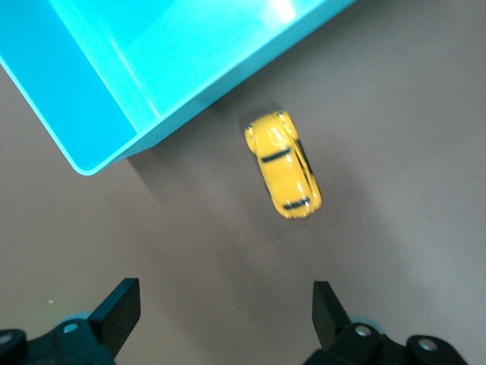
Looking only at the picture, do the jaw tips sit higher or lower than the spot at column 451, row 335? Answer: higher
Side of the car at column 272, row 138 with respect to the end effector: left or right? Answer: right
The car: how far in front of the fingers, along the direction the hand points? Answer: 4.4 in
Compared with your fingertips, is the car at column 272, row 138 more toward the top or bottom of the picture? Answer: top
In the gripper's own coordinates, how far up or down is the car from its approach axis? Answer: 3.8 in up
